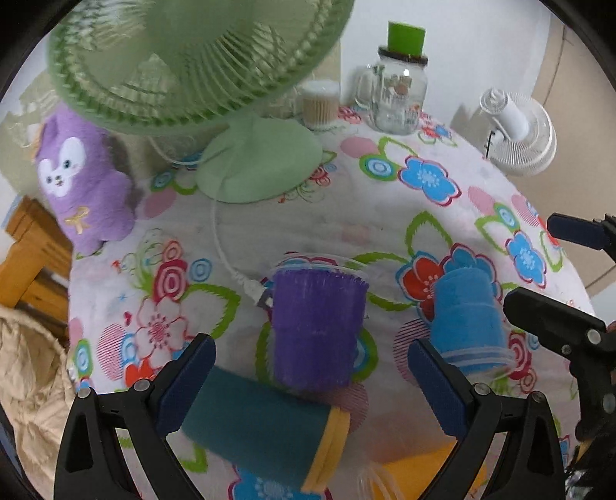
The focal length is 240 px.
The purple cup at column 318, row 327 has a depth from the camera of 13.3 cm.
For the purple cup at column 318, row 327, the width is 5.7 cm.
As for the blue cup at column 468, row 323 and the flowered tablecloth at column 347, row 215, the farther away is the flowered tablecloth.
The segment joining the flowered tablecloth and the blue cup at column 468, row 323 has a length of 16.0 cm.
